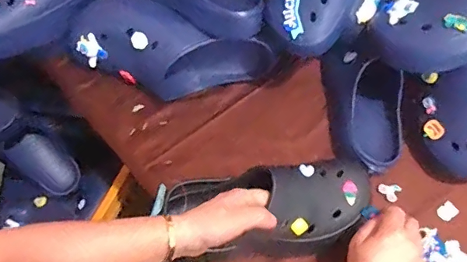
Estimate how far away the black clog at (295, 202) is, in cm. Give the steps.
Endpoints: (153, 209), (371, 187)
True size ≈ 27.2 cm
Size in pixels = √((371 - 153)² + (209 - 187)²) = 219 px
Focal length ≈ 460 px
Depth = focal length · true size / size in pixels = 460 · 27.2 / 219 = 57.1 cm
